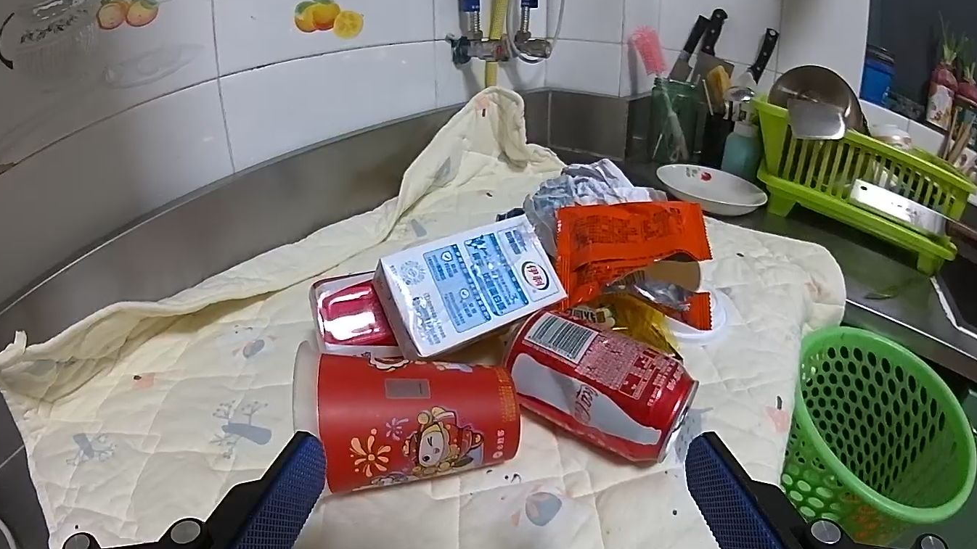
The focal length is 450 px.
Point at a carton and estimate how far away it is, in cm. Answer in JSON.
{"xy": [469, 290], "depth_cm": 26.4}
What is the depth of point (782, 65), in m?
0.71
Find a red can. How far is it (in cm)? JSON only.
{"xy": [595, 387], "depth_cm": 23.8}
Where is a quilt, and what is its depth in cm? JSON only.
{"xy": [175, 394], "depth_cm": 28.4}
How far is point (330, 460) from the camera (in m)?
0.19
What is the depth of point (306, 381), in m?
0.20
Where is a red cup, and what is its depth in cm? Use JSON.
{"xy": [416, 426], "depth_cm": 20.8}
